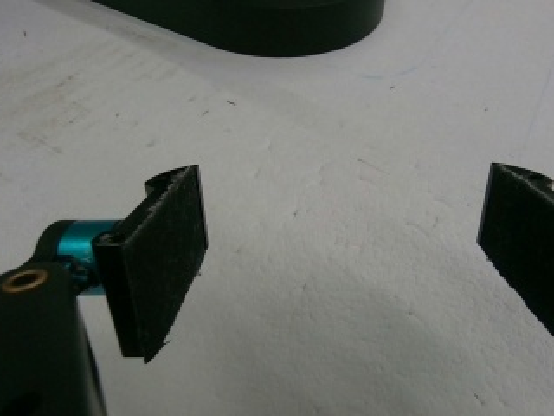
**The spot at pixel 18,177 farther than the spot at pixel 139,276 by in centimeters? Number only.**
9.7

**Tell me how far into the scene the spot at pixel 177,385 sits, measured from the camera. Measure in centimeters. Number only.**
11.3

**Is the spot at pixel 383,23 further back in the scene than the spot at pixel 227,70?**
Yes

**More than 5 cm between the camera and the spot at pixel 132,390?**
Yes

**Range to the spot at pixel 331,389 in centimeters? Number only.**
10.9

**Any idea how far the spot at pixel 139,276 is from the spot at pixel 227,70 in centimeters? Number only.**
17.5

